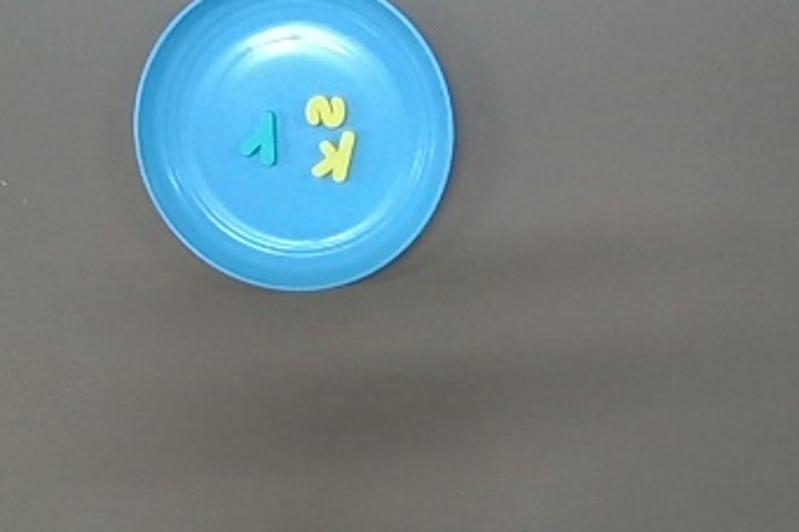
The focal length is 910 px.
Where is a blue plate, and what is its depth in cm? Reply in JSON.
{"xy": [296, 113], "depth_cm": 57.4}
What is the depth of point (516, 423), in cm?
62.4
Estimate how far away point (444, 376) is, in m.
0.618
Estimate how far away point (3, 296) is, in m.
0.620
